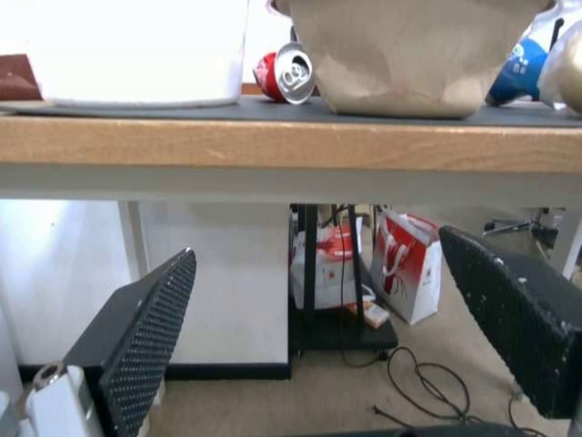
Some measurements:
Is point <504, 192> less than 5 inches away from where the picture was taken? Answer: No
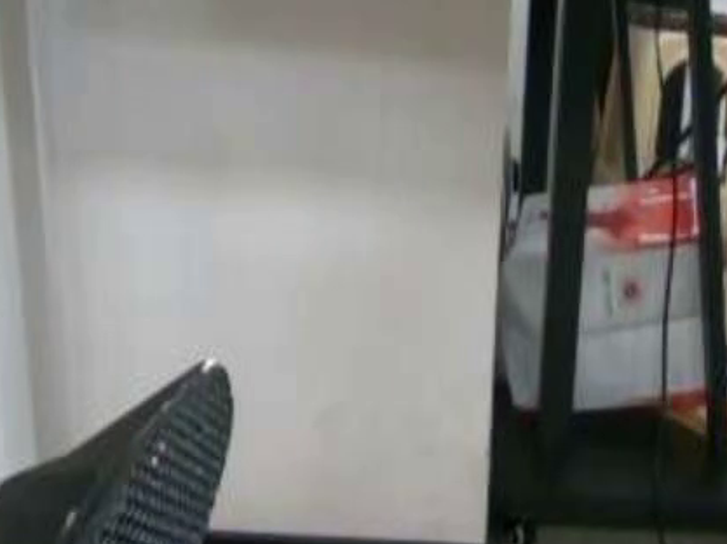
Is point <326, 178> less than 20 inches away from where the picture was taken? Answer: No
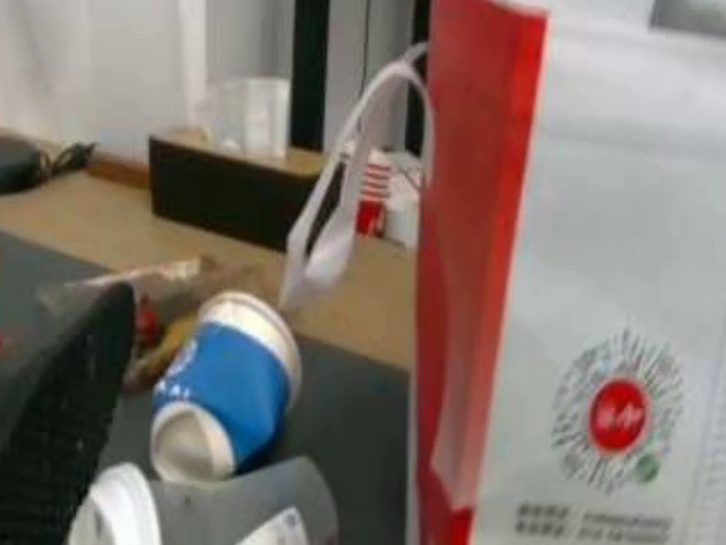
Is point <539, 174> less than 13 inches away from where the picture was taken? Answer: Yes
